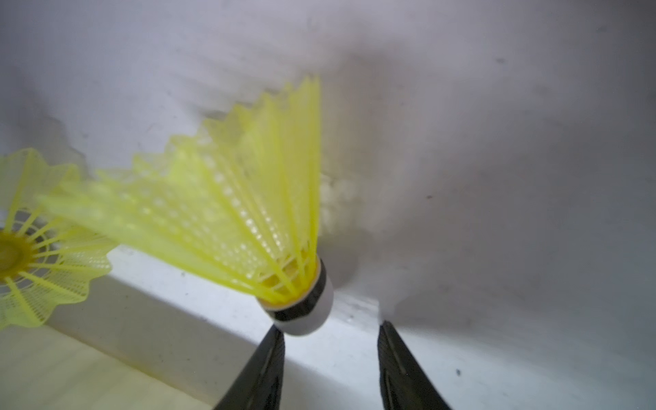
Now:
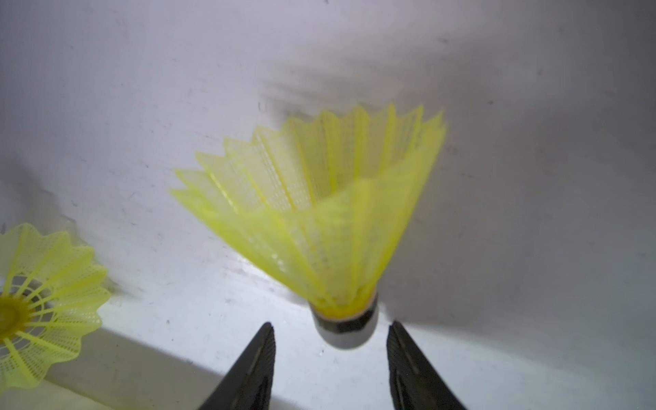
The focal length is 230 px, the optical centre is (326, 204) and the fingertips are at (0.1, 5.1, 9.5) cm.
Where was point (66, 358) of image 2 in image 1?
[72, 301]
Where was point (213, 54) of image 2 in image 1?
out of view
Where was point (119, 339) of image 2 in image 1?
[128, 289]
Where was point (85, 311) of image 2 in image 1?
[93, 255]
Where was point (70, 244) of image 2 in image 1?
[79, 180]
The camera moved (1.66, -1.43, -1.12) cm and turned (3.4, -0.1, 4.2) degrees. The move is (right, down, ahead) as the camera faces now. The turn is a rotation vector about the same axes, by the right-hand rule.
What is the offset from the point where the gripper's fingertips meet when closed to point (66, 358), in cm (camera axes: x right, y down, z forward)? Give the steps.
Same point in image 1: (72, 301)
Lens distortion: small, but non-square pixels can throw off triangulation
Depth ~ 12.0 cm
Right of the camera ~ -13.6 cm
Down from the camera ~ 7.5 cm
Offset = (right, down, depth) - fingertips = (-13.6, 7.5, 12.0) - (0.1, 5.1, 9.5) = (-13.7, 2.4, 2.5) cm
If I closed now, would that point be between the fingertips? no
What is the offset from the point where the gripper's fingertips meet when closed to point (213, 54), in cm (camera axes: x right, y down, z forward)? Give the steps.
Same point in image 1: out of view, so can't triangulate
Depth ~ 8.5 cm
Right of the camera ~ -4.2 cm
Down from the camera ~ -5.1 cm
Offset = (right, down, depth) - fingertips = (-4.2, -5.1, 8.5) - (0.1, 5.1, 9.5) = (-4.3, -10.2, -1.0) cm
If I closed now, would that point be between the fingertips? no
